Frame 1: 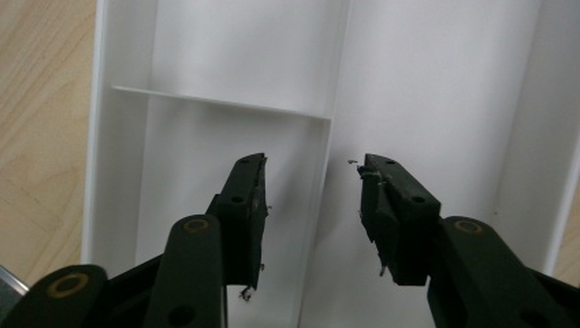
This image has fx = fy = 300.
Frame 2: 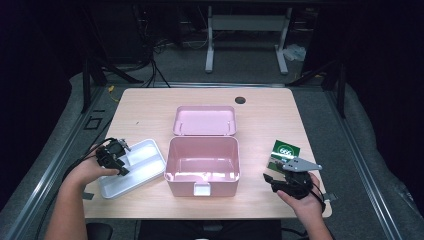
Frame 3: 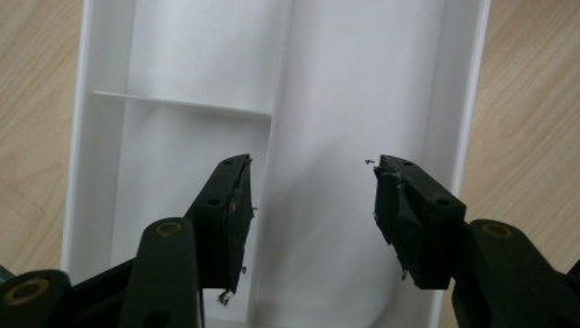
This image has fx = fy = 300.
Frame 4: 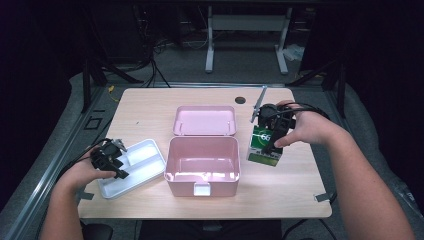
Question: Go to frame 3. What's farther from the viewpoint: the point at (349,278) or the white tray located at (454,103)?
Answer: The point at (349,278).

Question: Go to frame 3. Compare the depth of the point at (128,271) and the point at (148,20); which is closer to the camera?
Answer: That's the point at (128,271).

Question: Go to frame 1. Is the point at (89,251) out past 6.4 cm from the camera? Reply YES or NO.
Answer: YES

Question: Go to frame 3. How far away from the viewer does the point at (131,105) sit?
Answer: It's 14.9 cm away.

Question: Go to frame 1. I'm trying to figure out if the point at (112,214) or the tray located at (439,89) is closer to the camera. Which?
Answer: The nearer one is the point at (112,214).

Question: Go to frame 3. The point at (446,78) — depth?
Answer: Roughly 13.9 cm.

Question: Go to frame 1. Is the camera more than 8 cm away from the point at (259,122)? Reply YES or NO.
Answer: YES

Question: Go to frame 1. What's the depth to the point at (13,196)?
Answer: 13.3 cm, roughly.

